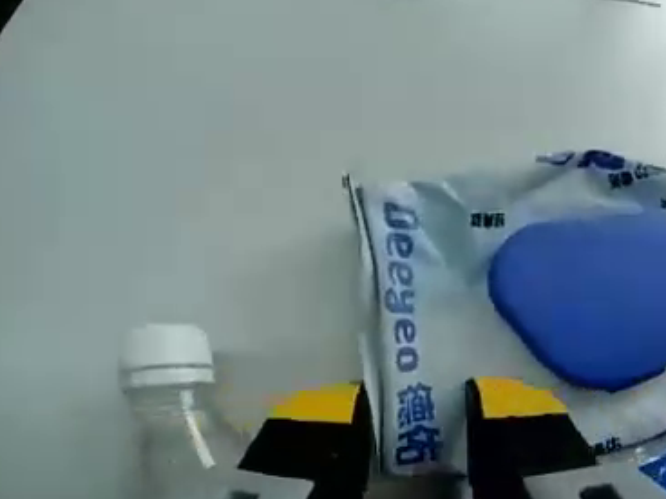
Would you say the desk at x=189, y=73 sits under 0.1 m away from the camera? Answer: No
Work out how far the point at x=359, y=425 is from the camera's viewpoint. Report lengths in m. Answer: 0.098 m
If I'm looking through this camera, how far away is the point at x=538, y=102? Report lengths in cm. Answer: 16.8 cm
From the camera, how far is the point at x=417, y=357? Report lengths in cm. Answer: 12.1 cm
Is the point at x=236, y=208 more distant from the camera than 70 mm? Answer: Yes
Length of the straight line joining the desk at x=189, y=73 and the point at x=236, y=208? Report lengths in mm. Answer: 100 mm
